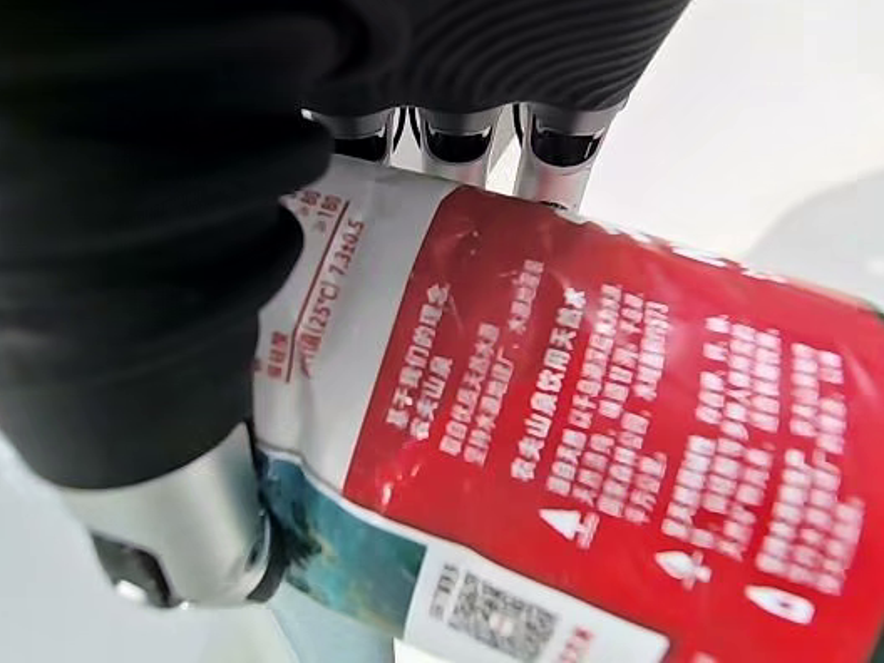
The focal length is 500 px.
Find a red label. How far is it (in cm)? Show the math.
Pixel: (668, 432)
Edge pixels: (597, 607), (710, 257)
Size in the image = √((710 - 597)² + (607 - 257)²) = 368 px
Physical size ≈ 6.1 cm
Distance from the camera = focal length × physical size / size in the image = 500 × 6.1 / 368 = 8.3 cm
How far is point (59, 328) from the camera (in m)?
0.049
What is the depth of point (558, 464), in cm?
7.6
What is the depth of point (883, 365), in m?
0.079
